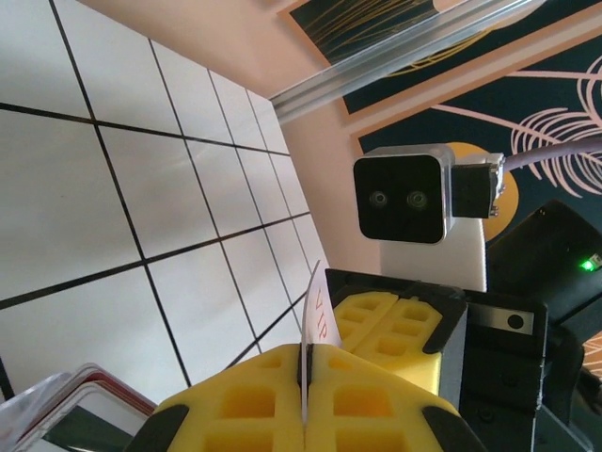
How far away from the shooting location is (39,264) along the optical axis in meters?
0.19

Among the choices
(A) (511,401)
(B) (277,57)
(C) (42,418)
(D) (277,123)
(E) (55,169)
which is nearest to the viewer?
(C) (42,418)

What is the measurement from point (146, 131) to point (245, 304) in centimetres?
17.4

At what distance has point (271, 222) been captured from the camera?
46.6 cm

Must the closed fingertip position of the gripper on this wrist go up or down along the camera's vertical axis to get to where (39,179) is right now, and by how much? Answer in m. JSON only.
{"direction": "up", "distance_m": 0.061}

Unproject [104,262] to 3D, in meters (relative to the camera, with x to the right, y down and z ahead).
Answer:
(-0.116, 0.020, 0.222)

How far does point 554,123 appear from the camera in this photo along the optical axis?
55.4cm

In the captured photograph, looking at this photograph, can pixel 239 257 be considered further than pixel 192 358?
Yes

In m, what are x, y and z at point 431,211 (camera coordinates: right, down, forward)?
(0.057, -0.007, 0.160)

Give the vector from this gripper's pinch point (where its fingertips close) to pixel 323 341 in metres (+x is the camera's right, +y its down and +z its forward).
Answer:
(0.005, -0.004, 0.005)

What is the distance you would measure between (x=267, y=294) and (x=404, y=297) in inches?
10.18

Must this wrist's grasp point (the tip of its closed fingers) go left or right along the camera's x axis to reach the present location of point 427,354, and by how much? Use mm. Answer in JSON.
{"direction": "right", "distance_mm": 38}

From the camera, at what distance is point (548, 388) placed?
0.21 m

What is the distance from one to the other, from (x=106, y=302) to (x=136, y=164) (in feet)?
0.36

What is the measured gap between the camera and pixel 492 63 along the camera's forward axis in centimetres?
57.0

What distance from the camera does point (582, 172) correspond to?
55.2 cm

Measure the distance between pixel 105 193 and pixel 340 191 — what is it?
18.69 inches

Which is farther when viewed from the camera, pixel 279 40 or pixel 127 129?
pixel 279 40

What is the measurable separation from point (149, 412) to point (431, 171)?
0.14 m

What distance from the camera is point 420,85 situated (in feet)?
1.99

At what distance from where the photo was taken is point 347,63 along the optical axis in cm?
60.9

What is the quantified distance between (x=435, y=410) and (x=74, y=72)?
0.29 meters

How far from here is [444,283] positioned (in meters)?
0.18

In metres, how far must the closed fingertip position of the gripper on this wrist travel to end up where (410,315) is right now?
0.07

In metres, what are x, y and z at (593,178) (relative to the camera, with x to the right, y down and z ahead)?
(0.438, -0.074, 0.549)

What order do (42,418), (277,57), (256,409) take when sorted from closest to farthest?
1. (256,409)
2. (42,418)
3. (277,57)

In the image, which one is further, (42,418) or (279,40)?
(279,40)
